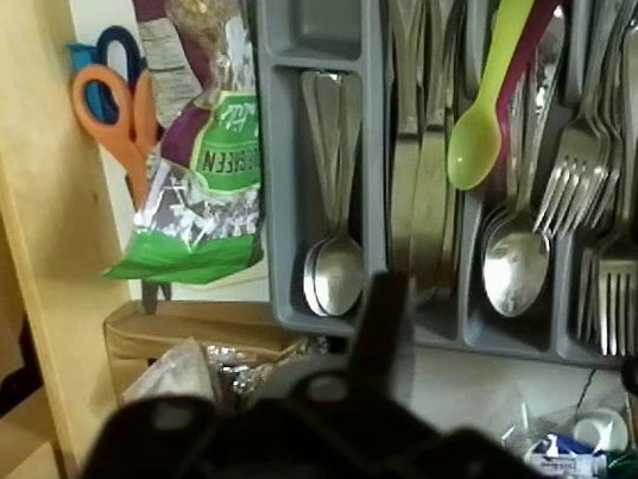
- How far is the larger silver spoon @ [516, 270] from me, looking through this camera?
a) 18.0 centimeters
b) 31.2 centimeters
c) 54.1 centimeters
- c) 54.1 centimeters
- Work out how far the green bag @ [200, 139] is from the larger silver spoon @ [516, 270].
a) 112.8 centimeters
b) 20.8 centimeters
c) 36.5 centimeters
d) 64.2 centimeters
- b) 20.8 centimeters
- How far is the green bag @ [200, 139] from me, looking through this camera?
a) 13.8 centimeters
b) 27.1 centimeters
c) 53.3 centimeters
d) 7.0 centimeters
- c) 53.3 centimeters
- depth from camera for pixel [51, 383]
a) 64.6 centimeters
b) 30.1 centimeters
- a) 64.6 centimeters
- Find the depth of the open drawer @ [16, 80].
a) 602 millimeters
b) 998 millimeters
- a) 602 millimeters
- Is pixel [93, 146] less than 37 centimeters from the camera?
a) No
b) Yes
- a) No
